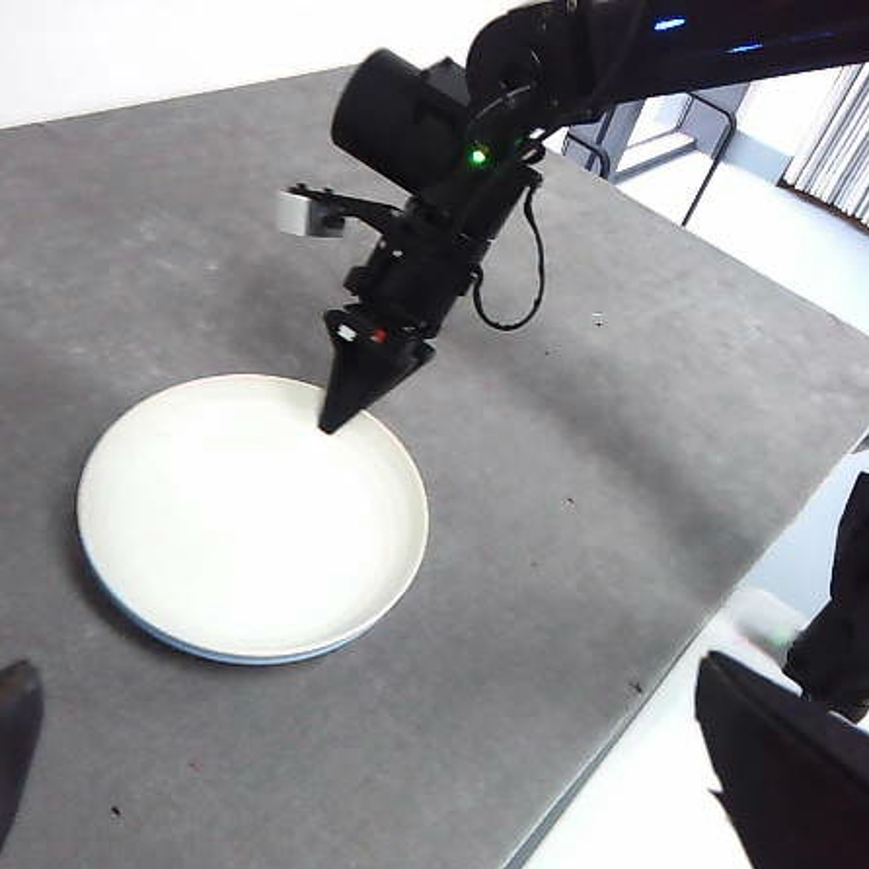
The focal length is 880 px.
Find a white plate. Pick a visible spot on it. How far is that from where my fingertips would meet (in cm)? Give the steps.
Where the fingertips would meet: at (380, 680), depth ≈ 12.3 cm
White plate: at (256, 536), depth ≈ 55.8 cm
Forward = object depth - fingertip depth = 55.8 - 12.3 = 43.5 cm
Right of the fingertips ≈ -7.5 cm
Down from the fingertips ≈ 1.4 cm
Distance = sqrt(forward^2 + right^2 + down^2) = sqrt(43.5^2 + (-7.5)^2 + 1.4^2) = 44.2 cm
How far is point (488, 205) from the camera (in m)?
0.502
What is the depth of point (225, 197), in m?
0.873
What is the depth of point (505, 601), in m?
0.588
